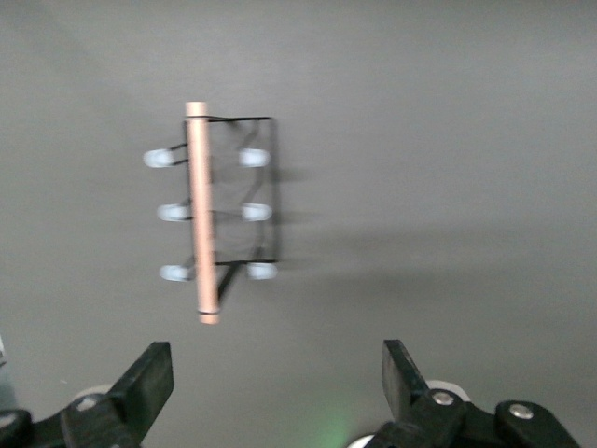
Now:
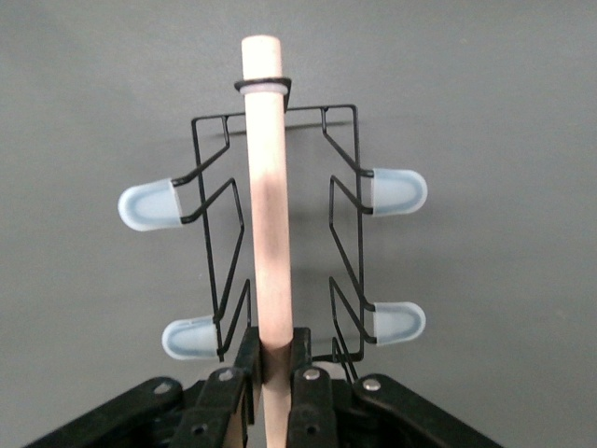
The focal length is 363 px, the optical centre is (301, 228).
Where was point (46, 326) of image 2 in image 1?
[69, 246]
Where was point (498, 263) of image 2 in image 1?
[371, 218]
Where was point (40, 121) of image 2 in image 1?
[73, 110]
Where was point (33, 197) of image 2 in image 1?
[65, 159]
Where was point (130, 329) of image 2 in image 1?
[123, 251]
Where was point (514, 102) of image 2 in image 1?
[377, 108]
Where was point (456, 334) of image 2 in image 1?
[344, 267]
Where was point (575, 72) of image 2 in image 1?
[416, 91]
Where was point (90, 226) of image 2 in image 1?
[101, 179]
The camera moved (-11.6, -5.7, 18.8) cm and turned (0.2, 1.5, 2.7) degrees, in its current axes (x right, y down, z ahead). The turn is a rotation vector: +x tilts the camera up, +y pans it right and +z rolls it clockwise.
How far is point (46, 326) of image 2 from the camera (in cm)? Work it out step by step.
Same point in image 1: (69, 246)
Lens distortion: small
Corrected for the turn = (69, 246) rotated by (-0.2, -1.5, -2.7) degrees = (56, 259)
Shift in y = 259 − 326 = -67 px
Pixels from centre = 259 − 228 = 31 px
Depth = (focal length × move down − pixels from centre × move ahead) / shift = (363 × (-5.7) − 31 × 18.8) / (-67) = (-2069.1 − 582.8) / (-67) = -2651.9 / (-67) = 39.6 cm
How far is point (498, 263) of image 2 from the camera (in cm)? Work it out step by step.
Same point in image 1: (371, 218)
Lens distortion: small
Corrected for the turn = (371, 218) rotated by (-0.2, -1.5, -2.7) degrees = (361, 216)
Shift in x = 361 − 498 = -137 px
Pixels from centre = 361 − 301 = 60 px
Depth = (focal length × move right − pixels from centre × move ahead) / shift = (363 × (-11.6) − 60 × 18.8) / (-137) = (-4210.8 − 1128) / (-137) = -5338.8 / (-137) = 39.0 cm
